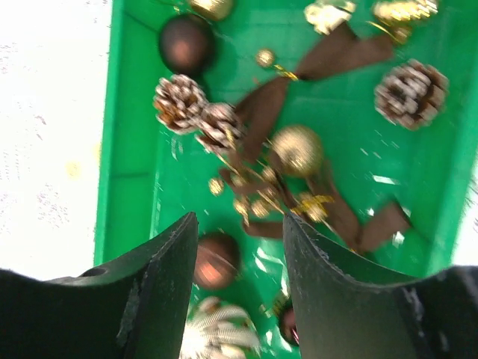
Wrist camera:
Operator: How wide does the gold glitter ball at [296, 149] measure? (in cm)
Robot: ~3.2 cm
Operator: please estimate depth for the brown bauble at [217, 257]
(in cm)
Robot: ~22.4 cm
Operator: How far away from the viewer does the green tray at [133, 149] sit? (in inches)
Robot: ~9.7 in
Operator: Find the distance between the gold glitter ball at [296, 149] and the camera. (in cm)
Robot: ~20.5 cm
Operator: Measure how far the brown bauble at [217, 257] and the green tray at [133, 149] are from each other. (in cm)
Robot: ~11.4 cm
